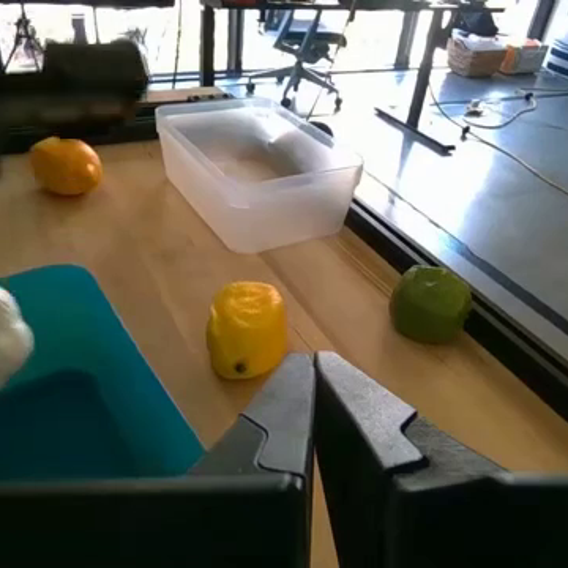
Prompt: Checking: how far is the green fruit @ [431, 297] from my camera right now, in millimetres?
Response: 330 millimetres

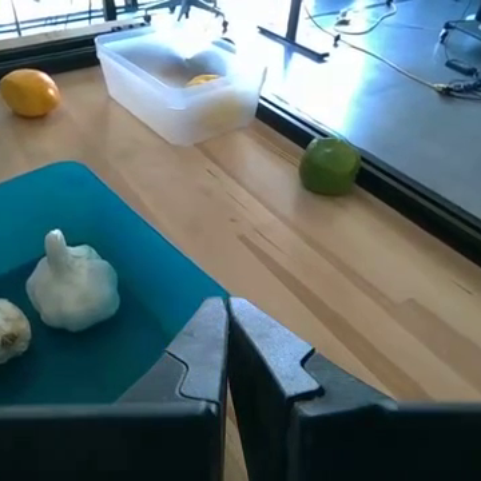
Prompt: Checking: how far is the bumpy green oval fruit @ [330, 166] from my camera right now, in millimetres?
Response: 372 millimetres

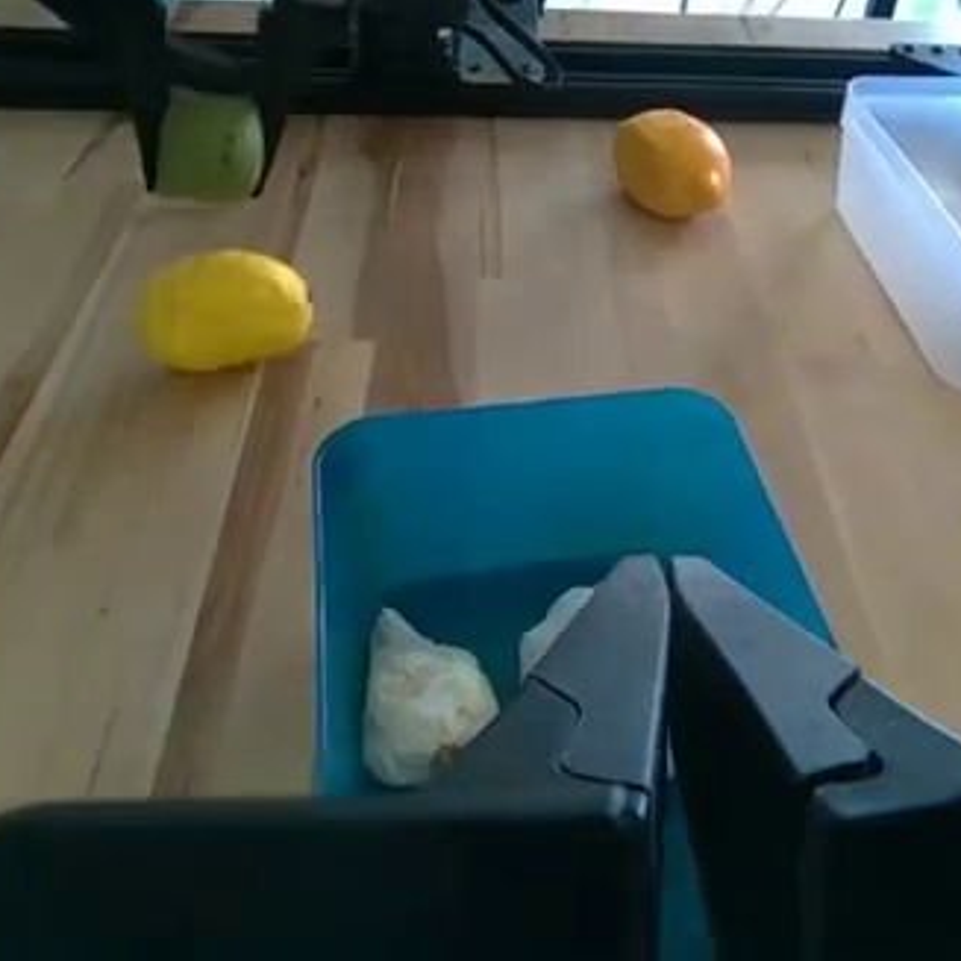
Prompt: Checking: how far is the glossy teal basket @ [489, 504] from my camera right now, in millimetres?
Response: 309 millimetres

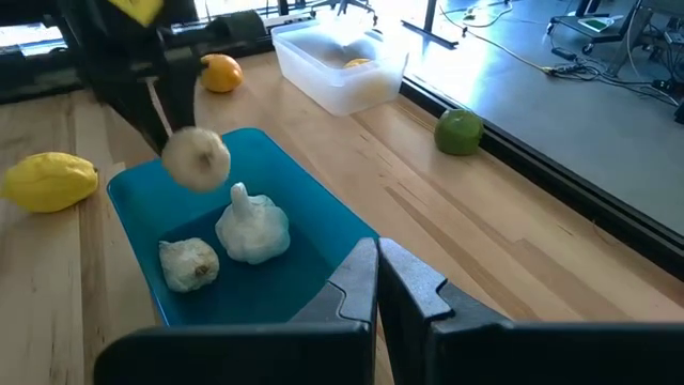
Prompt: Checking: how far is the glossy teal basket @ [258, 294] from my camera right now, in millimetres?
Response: 258 millimetres

